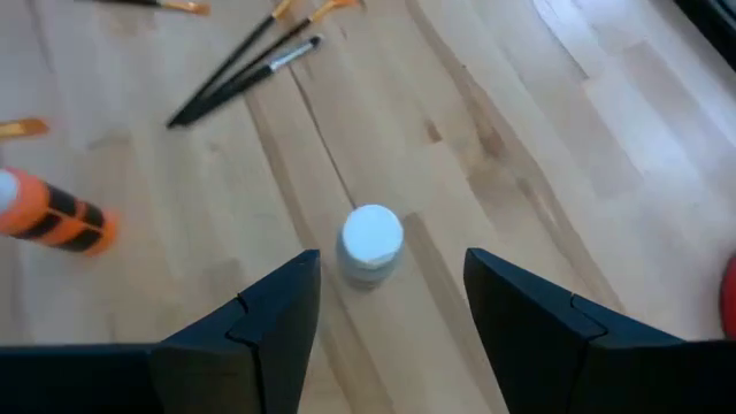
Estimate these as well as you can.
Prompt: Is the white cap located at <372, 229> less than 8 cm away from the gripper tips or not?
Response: yes

